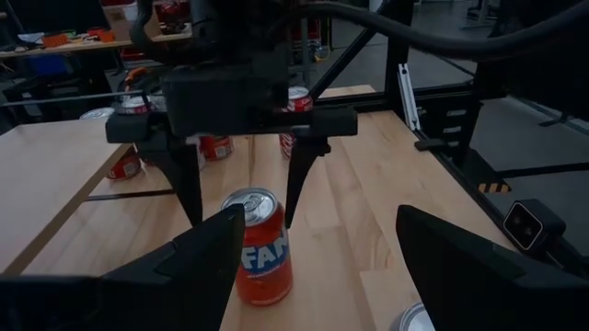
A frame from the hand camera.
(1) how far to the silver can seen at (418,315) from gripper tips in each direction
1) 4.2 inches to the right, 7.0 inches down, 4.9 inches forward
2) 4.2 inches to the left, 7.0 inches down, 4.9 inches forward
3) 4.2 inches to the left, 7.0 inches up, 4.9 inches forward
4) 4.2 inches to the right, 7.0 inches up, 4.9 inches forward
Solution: 1) 4.2 inches to the right, 7.0 inches down, 4.9 inches forward
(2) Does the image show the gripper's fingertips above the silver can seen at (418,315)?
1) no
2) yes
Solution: 2) yes
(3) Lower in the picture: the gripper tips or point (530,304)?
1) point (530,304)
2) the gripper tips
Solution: 1) point (530,304)
